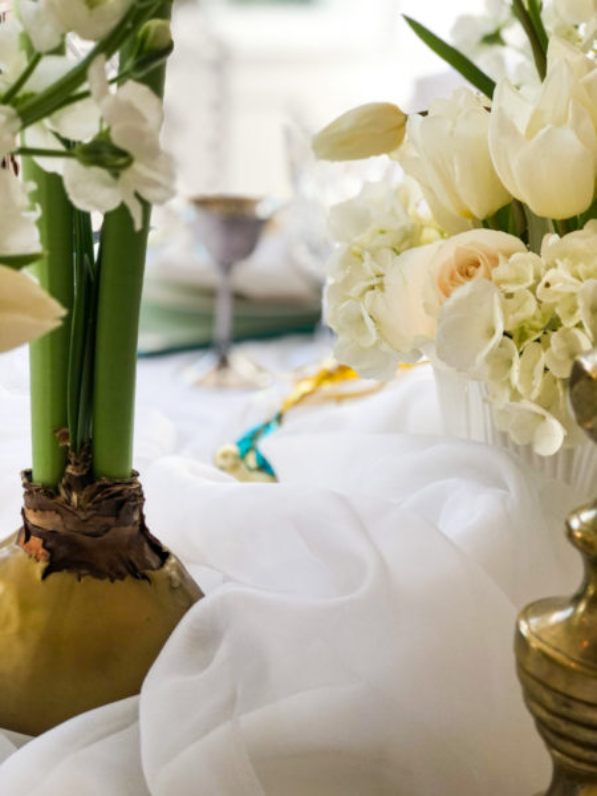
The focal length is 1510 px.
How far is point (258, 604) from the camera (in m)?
0.467
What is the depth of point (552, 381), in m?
0.486
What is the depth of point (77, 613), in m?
0.455
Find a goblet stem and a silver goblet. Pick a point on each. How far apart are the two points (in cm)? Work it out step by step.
Goblet stem: at (223, 313), depth ~ 129.5 cm
Silver goblet: at (226, 250), depth ~ 125.9 cm
Gap across the image ~ 5.1 cm
Depth gap = 129.5 - 125.9 = 3.6 cm
Distance = sqrt(gap across the image**2 + depth gap**2) = sqrt(5.1**2 + 3.6**2) = 6.2 cm
